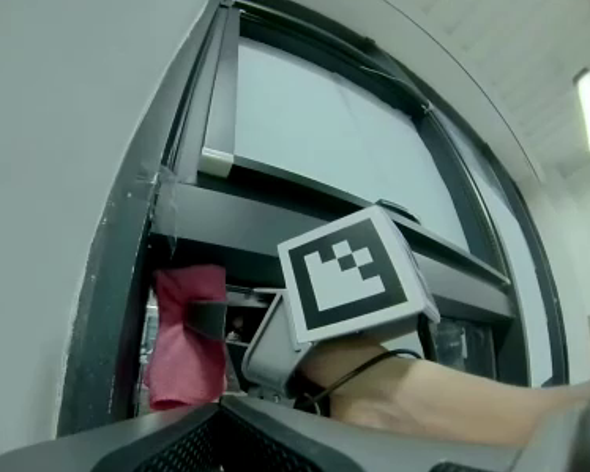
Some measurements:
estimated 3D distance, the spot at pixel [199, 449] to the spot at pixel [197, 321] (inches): 5
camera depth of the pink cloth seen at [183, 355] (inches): 7
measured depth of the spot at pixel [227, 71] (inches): 13
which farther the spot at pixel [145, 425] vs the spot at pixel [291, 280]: spot at pixel [291, 280]
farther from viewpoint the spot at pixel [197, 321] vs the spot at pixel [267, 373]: spot at pixel [197, 321]
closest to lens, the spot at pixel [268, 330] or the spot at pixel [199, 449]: spot at pixel [199, 449]
